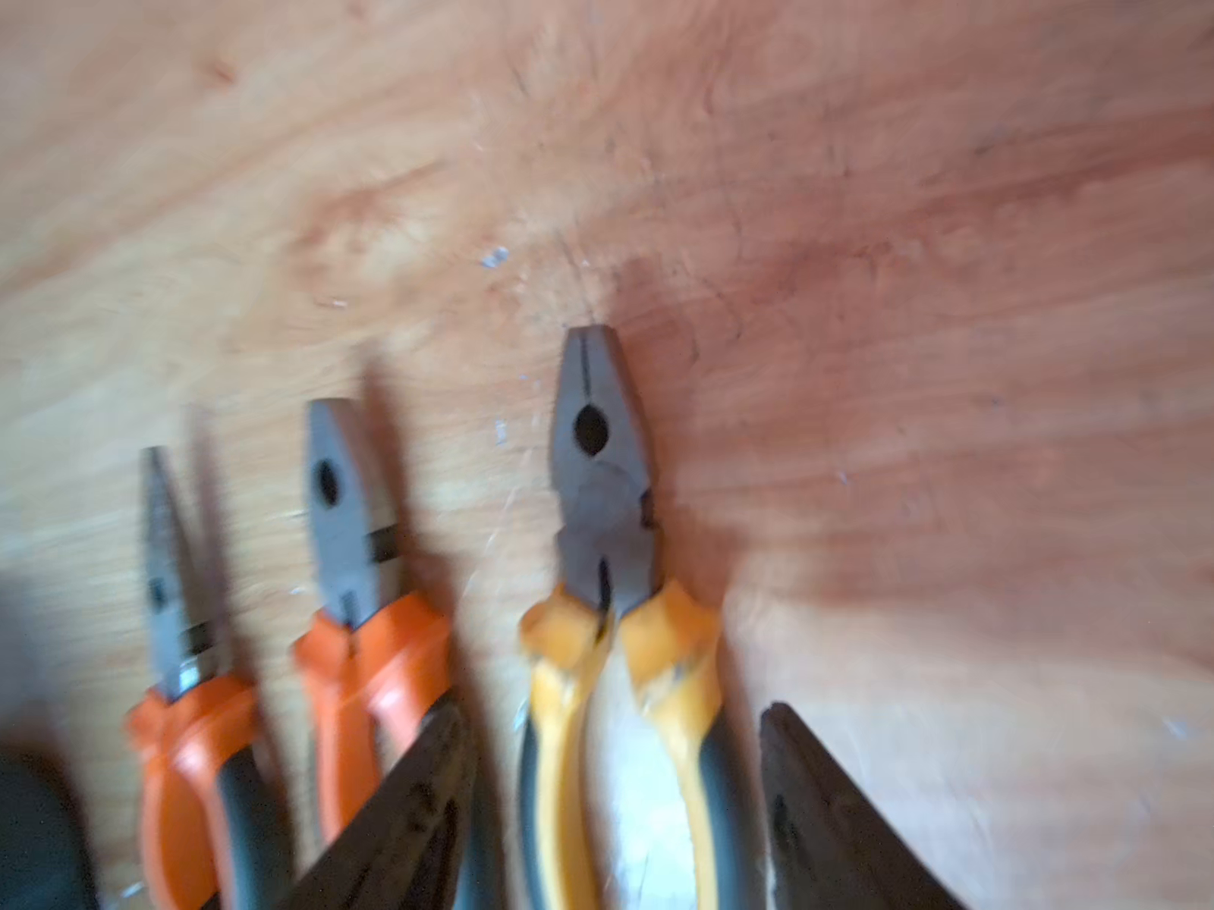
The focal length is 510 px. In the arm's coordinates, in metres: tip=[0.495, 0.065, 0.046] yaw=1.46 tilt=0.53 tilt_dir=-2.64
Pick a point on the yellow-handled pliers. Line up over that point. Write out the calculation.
Yellow-handled pliers: at (610, 592)
Spot straight below the gripper: (639, 697)
Gap right in the picture ≈ -0.008 m
Gap up in the picture ≈ 0.019 m
Picture right, in the arm's axes = (cos(yaw), sin(yaw)) = (cos(1.46), sin(1.46)) = (0.111, 0.994)
Picture up, in the arm's axes = (-sin(yaw), cos(yaw)) = (-0.994, 0.111)
Move = gap right × picture right + gap up × picture up = -0.008 × (0.111, 0.994) + 0.019 × (-0.994, 0.111) = (-0.020, -0.006) m
New position = tip + move = (0.495, 0.065) + (-0.020, -0.006) = (0.475, 0.059) m
Length of the move = √((-0.020)² + (-0.006)²) = 0.021 m
Lined up to begin with (within 0.02 m)? 0.021 ≥ 0.02, so no
